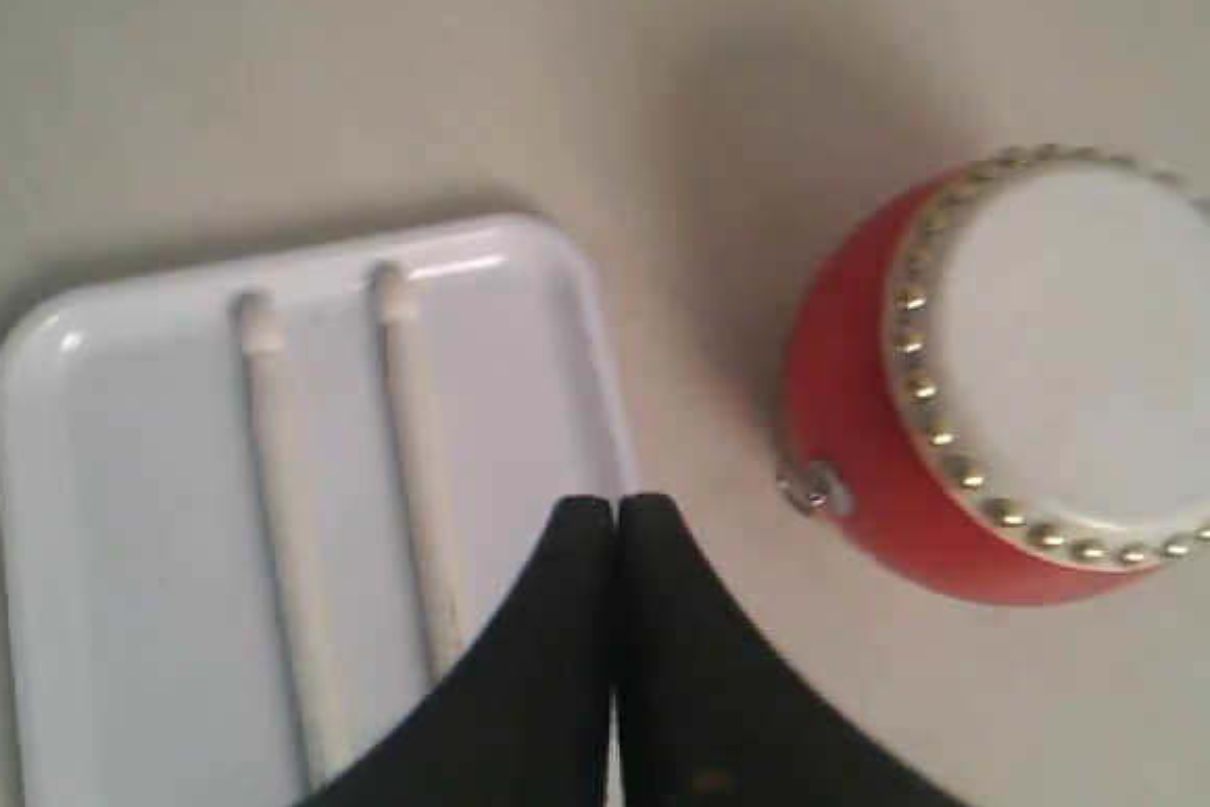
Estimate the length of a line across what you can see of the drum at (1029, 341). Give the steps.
Actual span: about 13.3 cm
Edges: (1029, 147), (1029, 605)
Apparent span = 605 - 147 = 458 px
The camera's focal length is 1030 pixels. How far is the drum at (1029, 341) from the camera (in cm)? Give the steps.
Distance from the camera = focal length * actual span / apparent span = 1030 * 13.3 / 458 = 29.9 cm
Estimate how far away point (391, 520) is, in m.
0.34
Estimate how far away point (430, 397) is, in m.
0.35
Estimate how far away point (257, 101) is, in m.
0.37
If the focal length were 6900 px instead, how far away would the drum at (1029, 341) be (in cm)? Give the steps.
Distance from the camera = focal length * actual span / apparent span = 6900 * 13.3 / 458 = 200.4 cm
